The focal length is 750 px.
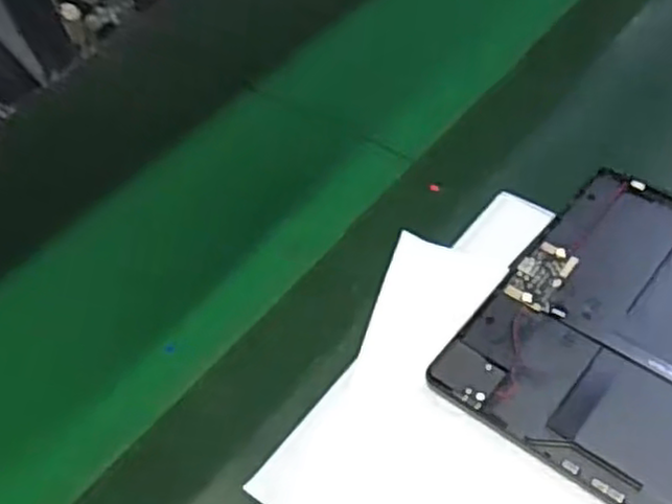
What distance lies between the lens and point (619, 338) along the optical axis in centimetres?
32.0

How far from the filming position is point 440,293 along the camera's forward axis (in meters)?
0.345

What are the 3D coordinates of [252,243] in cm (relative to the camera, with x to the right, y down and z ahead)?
(-4.1, -0.4, 41.7)

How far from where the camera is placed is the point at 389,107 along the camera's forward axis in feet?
1.519

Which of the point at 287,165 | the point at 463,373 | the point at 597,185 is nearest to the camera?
the point at 463,373

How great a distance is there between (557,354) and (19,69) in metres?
0.225

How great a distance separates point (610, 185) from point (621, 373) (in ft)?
0.359

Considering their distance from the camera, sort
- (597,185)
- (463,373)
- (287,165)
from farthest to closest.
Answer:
(287,165)
(597,185)
(463,373)

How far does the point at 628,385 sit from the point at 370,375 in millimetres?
113

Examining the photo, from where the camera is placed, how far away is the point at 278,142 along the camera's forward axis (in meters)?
0.459

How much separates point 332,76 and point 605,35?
18.3 cm

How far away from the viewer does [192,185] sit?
446 millimetres

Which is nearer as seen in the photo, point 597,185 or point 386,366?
point 386,366

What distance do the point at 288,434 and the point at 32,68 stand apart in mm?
170

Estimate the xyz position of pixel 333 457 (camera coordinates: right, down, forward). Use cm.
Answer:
(0.1, 8.6, 31.8)

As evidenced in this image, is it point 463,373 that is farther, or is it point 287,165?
point 287,165

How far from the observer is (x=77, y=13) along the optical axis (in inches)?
10.07

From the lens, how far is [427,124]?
44.7cm

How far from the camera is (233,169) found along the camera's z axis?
1.470 feet

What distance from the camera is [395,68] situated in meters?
0.486

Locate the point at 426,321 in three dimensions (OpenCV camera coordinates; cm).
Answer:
(4.2, 3.2, 33.9)

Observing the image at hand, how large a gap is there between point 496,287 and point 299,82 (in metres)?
0.214
